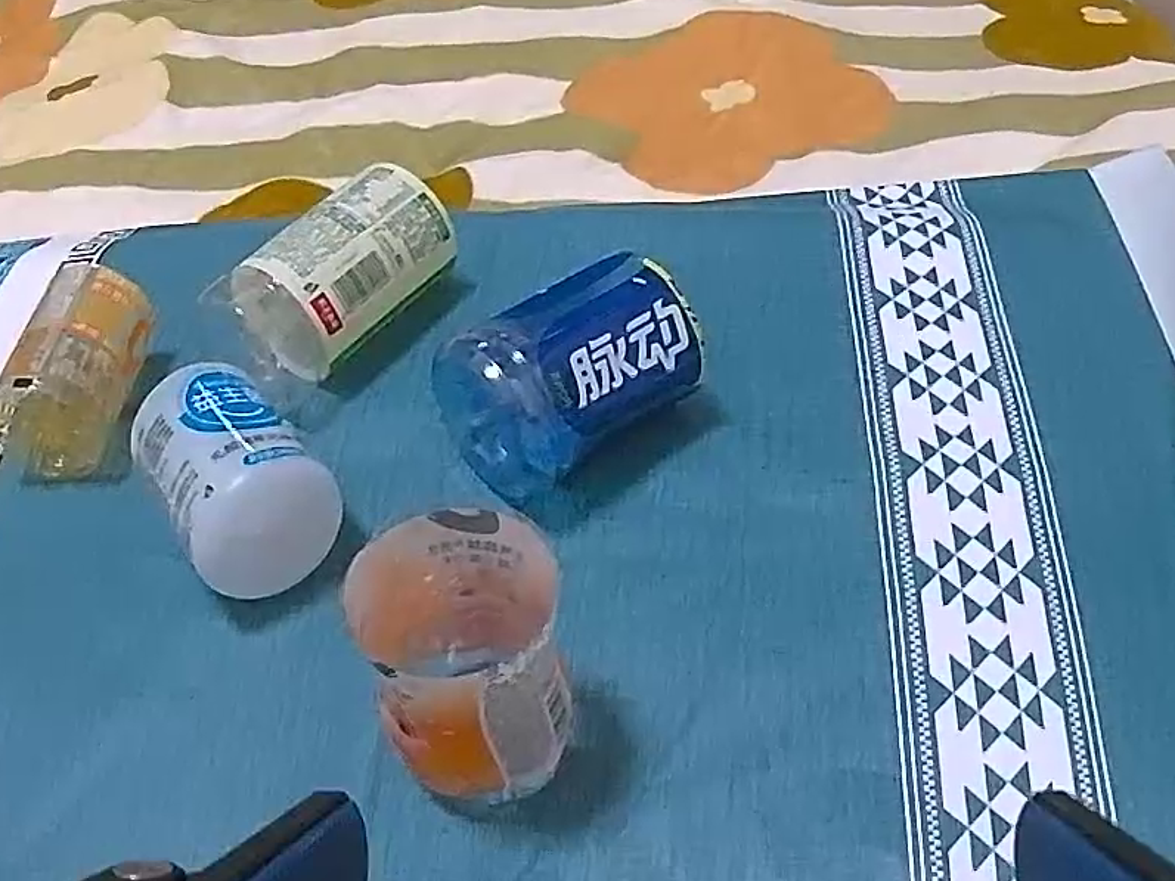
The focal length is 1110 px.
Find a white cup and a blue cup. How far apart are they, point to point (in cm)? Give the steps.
White cup: pixel (241, 481), depth ≈ 34.8 cm
Blue cup: pixel (573, 385), depth ≈ 38.0 cm
Difference across the image ≈ 11.5 cm
Depth difference = 38.0 - 34.8 = 3.2 cm
Distance = √(difference across the image² + depth difference²) = √(11.5² + 3.2²) = 11.9 cm
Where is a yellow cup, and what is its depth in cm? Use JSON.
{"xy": [71, 356], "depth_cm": 40.3}
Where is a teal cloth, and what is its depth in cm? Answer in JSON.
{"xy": [740, 673], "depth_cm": 37.0}
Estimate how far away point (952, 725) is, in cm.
35.5
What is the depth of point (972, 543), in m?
0.40
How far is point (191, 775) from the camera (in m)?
0.35
